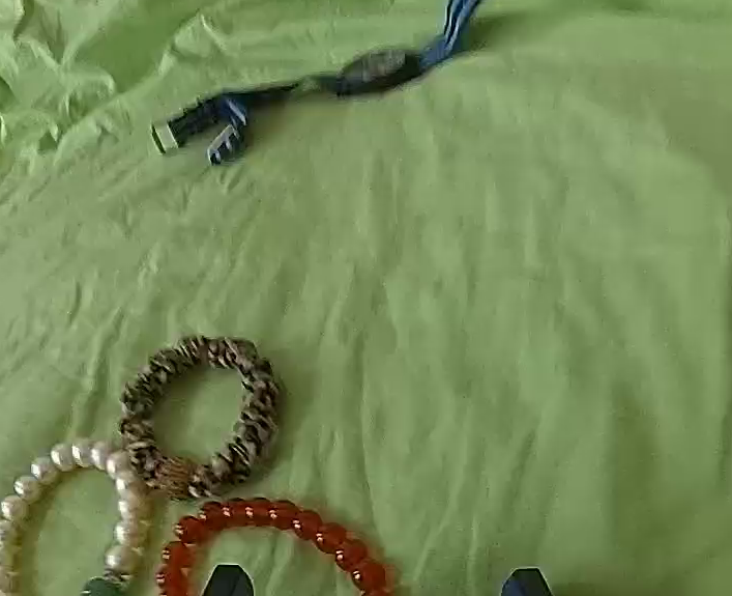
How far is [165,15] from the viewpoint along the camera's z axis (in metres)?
0.423

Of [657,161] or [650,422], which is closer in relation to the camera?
[650,422]

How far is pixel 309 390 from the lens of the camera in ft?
0.596

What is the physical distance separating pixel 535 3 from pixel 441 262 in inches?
7.84

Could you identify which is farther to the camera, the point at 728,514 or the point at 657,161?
the point at 657,161

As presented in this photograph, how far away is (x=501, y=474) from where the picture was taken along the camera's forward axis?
13.8 centimetres

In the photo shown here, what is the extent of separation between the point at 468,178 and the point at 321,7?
225 millimetres

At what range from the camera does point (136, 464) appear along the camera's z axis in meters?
0.179

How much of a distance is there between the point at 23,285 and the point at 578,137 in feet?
0.913

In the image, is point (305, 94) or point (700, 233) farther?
point (305, 94)

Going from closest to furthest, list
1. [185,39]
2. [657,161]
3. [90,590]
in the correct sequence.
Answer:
1. [90,590]
2. [657,161]
3. [185,39]

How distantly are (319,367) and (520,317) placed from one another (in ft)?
0.198

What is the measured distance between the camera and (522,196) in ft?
0.678

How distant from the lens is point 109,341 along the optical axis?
0.235 m

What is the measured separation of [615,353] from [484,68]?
0.186 metres

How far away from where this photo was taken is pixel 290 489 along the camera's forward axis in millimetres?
158

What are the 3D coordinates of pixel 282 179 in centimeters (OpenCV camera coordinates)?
(-3.7, -5.3, 27.7)

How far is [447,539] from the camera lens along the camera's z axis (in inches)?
5.17

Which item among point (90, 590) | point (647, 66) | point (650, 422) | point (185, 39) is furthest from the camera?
point (185, 39)

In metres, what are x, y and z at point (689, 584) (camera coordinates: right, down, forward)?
(0.063, 0.052, 0.101)

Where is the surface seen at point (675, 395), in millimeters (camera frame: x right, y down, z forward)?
(71, 20, 132)

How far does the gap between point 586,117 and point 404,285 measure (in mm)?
100

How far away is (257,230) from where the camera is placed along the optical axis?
0.831ft
